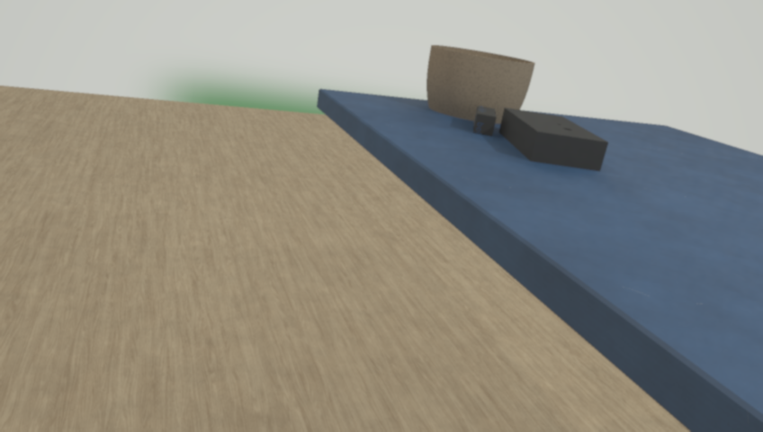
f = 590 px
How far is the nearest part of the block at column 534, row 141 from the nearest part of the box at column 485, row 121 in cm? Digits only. 1
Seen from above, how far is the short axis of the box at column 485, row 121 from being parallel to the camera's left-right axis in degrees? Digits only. 6
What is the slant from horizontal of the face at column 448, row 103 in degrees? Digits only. 74
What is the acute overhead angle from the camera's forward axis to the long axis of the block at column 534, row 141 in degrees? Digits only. 5
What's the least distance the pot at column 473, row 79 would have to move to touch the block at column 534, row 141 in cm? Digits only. 5
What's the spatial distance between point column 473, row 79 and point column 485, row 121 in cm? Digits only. 10
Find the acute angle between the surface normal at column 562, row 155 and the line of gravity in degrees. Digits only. 90
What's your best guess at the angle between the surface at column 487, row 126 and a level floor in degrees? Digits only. 90
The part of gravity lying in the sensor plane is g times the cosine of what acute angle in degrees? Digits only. 19
